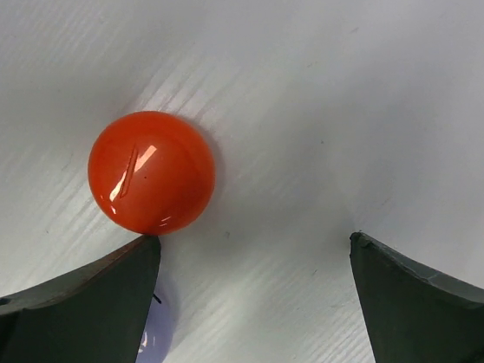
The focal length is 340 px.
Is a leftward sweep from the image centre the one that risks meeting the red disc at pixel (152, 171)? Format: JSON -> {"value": "yes"}
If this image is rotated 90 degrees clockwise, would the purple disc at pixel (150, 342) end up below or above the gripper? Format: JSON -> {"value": "above"}
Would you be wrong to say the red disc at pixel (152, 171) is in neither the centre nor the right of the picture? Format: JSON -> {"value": "no"}
